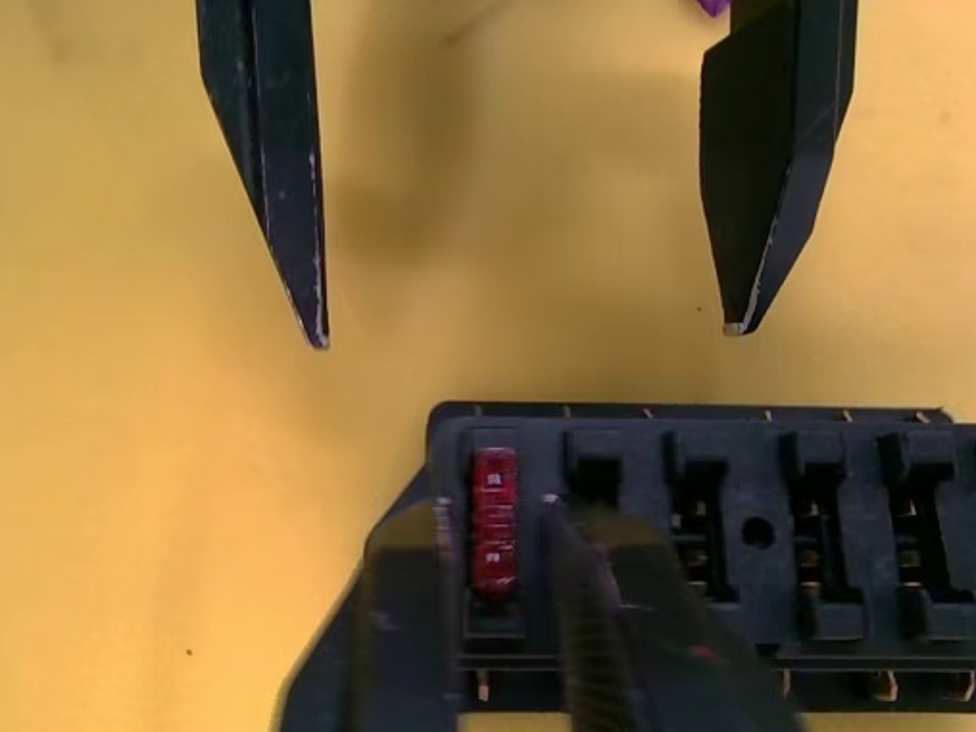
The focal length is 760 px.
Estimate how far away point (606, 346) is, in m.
0.149
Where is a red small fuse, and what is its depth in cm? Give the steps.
Pixel: (494, 479)
Opposite edges: (492, 598), (495, 448)
Span in pixels = sqrt((495 - 492)**2 + (598 - 448)**2) = 150 px
Real span ~ 2.1 cm
Depth = focal length * real span / span in pixels = 760 * 2.1 / 150 = 10.6 cm
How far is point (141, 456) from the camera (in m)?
0.138
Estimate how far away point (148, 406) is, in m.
0.141
